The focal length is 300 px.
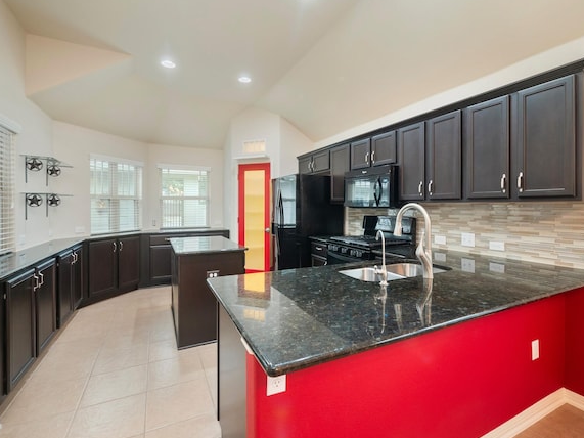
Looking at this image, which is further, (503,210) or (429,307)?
(503,210)

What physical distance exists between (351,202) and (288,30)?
2.08m

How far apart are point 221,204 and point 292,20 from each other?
13.7ft

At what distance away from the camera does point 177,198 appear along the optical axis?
20.3 ft

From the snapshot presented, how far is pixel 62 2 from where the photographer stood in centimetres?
283

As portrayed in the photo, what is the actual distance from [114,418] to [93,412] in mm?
178

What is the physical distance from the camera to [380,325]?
109 centimetres

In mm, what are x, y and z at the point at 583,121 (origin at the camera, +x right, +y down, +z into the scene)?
(1807, -605, 1794)

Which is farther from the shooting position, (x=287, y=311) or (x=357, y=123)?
(x=357, y=123)

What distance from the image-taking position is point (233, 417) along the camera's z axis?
1444mm

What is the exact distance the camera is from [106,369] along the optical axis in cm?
268

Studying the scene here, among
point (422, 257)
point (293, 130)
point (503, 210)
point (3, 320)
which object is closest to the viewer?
point (422, 257)

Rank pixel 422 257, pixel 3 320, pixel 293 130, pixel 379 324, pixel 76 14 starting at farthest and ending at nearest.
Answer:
1. pixel 293 130
2. pixel 76 14
3. pixel 3 320
4. pixel 422 257
5. pixel 379 324

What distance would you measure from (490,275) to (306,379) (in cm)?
149

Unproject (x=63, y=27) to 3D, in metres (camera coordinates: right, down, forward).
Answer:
(-2.35, -1.98, 3.21)

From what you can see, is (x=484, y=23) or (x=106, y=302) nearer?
(x=484, y=23)

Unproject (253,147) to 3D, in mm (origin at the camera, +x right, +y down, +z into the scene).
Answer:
(-698, -1289, 5482)

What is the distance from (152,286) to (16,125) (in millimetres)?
3174

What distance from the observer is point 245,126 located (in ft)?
18.0

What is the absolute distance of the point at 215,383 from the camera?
243 centimetres

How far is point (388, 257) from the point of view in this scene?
9.19 ft

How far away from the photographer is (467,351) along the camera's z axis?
1489 millimetres

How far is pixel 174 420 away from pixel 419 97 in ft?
12.2
